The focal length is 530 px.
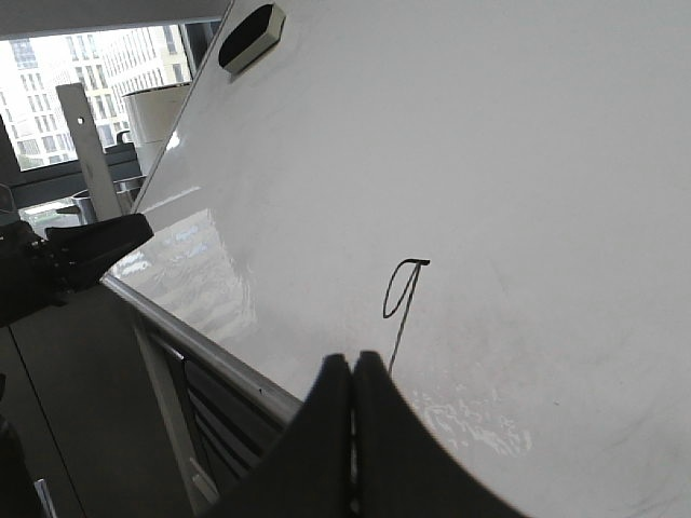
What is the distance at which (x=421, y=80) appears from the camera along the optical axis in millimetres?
444

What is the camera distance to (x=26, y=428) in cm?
106.0

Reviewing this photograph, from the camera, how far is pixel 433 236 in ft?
1.202

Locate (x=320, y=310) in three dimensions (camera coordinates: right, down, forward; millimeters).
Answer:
(-24, 50, 424)

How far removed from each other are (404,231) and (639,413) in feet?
0.643

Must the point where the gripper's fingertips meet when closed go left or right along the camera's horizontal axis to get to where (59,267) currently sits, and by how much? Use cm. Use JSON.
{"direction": "left", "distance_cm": 22.5}

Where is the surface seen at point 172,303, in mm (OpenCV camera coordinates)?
(-214, 68, 639)

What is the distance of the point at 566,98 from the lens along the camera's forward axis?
1.080 feet

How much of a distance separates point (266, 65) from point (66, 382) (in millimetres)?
787

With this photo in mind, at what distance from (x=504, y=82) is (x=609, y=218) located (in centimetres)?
13.9

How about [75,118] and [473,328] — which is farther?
[75,118]

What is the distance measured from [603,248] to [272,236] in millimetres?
326

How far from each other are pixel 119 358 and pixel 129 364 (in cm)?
2.4

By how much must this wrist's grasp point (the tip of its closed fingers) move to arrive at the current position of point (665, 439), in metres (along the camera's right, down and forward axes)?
(0.133, 0.050, 0.109)

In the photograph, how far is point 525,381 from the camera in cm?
28.0

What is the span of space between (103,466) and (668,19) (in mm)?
1269

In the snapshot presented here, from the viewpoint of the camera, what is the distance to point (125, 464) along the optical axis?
1179 millimetres

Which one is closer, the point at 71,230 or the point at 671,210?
the point at 671,210

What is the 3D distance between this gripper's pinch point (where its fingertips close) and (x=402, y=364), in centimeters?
23.2

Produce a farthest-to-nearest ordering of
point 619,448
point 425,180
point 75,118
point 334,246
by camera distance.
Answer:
point 75,118, point 334,246, point 425,180, point 619,448

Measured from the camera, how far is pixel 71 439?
111.2 cm

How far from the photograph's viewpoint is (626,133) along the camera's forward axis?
0.954ft

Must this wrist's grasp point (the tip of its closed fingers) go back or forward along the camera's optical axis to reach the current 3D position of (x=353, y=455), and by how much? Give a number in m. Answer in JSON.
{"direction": "back", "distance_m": 0.025}

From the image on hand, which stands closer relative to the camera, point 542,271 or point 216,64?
point 542,271

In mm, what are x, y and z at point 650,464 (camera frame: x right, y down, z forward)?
(128, 92, 227)

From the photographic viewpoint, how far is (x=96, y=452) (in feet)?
3.754

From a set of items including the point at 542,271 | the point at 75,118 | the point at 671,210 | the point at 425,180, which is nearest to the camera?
the point at 671,210
